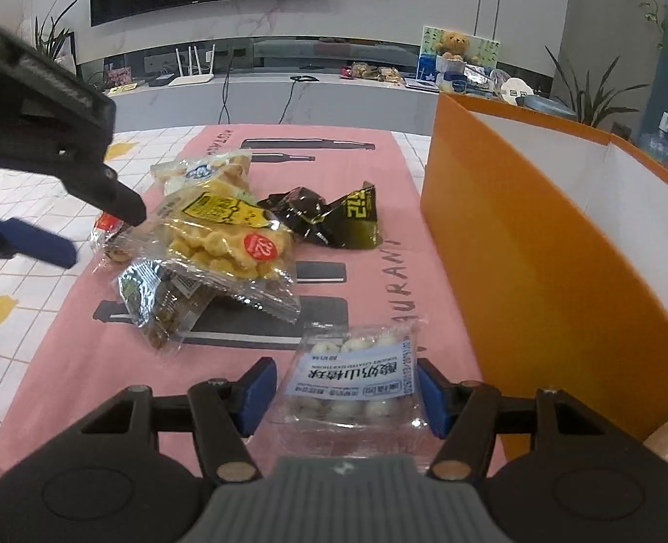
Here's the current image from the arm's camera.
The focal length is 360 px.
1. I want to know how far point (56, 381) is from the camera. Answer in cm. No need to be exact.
The depth is 17 cm.
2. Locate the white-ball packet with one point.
(355, 380)
